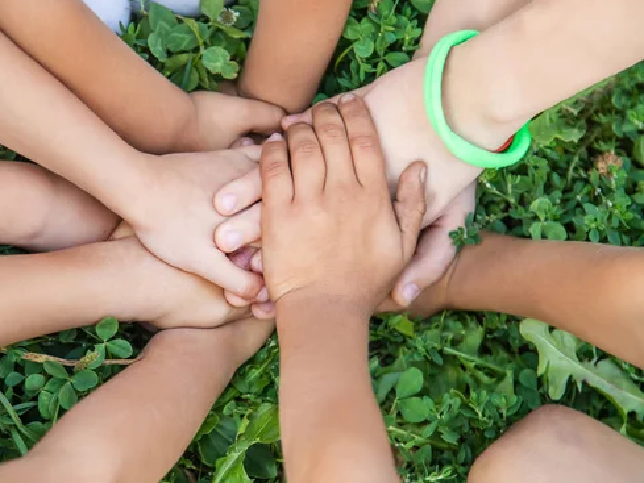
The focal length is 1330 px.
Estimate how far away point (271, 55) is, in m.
0.652
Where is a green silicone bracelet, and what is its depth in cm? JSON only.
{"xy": [440, 119], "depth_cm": 60.6}
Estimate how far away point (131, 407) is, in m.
0.581
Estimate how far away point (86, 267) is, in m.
0.603
